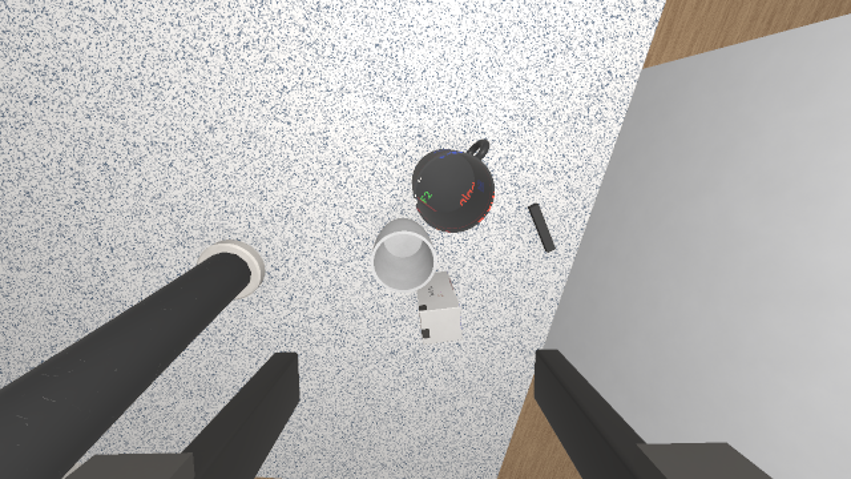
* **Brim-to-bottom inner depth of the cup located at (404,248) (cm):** 9.9
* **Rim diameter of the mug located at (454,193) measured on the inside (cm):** 9.2
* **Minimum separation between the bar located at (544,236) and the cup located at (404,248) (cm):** 16.0
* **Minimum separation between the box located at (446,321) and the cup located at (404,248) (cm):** 2.2
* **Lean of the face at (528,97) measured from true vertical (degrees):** 90
